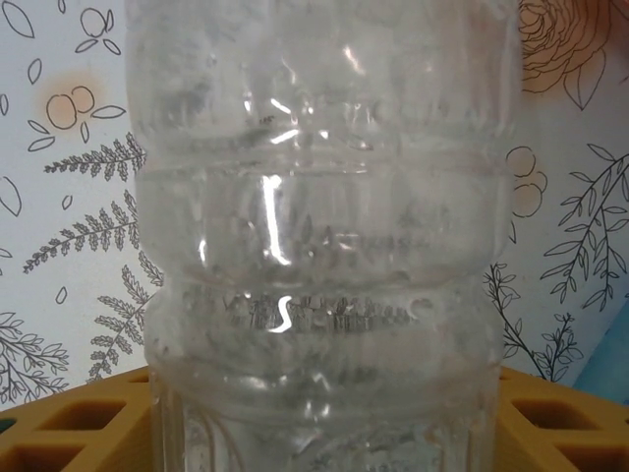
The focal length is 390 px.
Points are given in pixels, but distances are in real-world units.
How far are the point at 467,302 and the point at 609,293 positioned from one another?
1.61 inches

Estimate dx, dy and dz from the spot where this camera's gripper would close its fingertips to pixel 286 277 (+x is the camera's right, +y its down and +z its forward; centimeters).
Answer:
(-0.8, -2.3, 0.4)

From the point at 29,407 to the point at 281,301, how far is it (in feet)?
0.175

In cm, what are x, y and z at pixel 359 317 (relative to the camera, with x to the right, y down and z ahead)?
(1.1, 2.1, 9.8)

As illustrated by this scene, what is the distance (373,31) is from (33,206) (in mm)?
100

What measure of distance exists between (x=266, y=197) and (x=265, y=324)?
0.032 meters

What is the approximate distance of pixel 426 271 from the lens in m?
0.100

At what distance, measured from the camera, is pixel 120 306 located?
0.106 m

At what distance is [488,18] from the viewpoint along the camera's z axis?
0.099 metres

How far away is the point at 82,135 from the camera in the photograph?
101mm

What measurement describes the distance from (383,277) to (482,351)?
0.121 feet

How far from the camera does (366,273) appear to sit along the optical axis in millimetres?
98

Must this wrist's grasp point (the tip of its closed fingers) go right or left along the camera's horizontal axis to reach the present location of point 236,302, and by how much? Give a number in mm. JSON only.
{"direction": "left", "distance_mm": 21}

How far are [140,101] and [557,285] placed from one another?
0.406 feet

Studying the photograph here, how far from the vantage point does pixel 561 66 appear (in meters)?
0.101

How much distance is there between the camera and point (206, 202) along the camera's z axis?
99 mm

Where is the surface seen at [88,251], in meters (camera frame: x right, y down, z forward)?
(-0.062, 0.004, 0.104)

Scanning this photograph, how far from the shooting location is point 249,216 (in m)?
0.097

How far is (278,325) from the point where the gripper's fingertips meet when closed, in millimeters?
16

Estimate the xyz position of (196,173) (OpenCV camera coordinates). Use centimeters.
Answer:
(-3.1, -1.6, 10.0)

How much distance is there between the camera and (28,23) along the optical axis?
0.322 ft
